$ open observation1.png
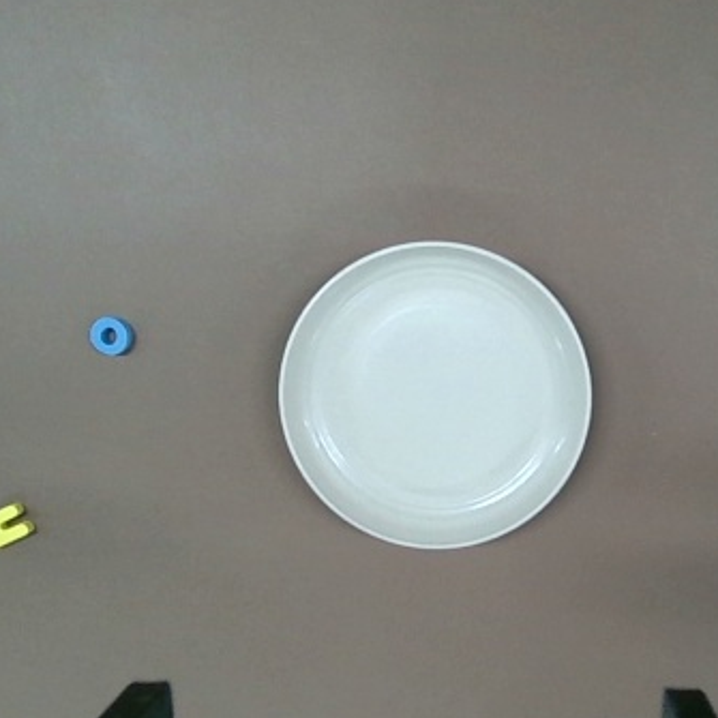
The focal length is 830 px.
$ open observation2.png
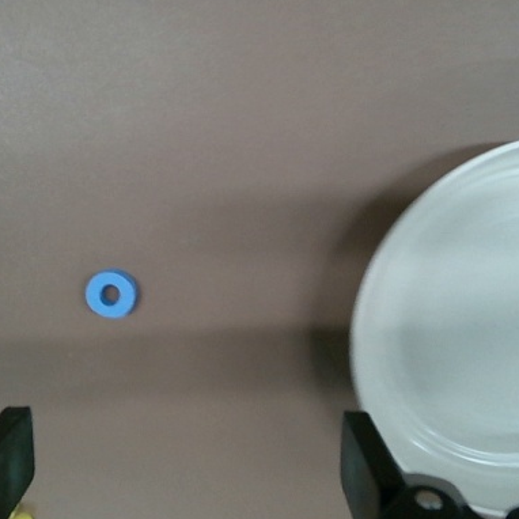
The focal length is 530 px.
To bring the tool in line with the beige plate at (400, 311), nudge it right.
